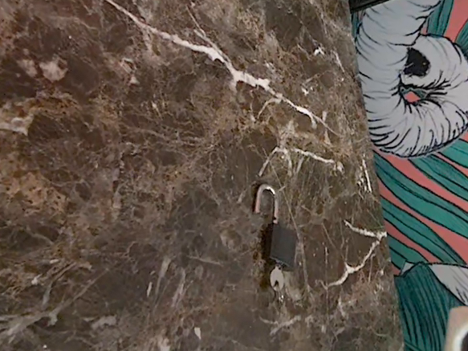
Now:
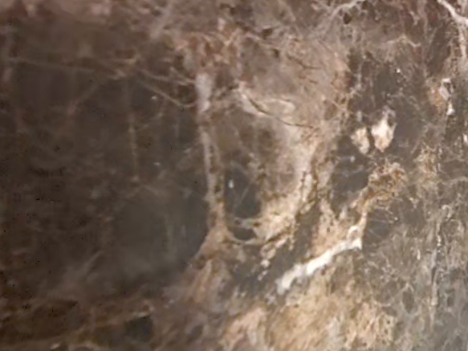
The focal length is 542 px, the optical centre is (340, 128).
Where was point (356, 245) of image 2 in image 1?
[21, 131]
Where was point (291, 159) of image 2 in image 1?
out of view
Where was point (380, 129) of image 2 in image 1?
[50, 67]
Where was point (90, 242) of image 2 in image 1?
out of view
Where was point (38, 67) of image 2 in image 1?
out of view
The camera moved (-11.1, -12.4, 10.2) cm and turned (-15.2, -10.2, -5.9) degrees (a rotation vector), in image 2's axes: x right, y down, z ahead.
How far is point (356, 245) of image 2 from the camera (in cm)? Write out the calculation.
Same point in image 1: (21, 131)
Lens distortion: small, but non-square pixels can throw off triangulation
Depth by eye ≈ 18.3 cm
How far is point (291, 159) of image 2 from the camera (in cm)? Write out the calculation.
Same point in image 1: out of view, so can't triangulate
Depth by eye ≈ 15.5 cm
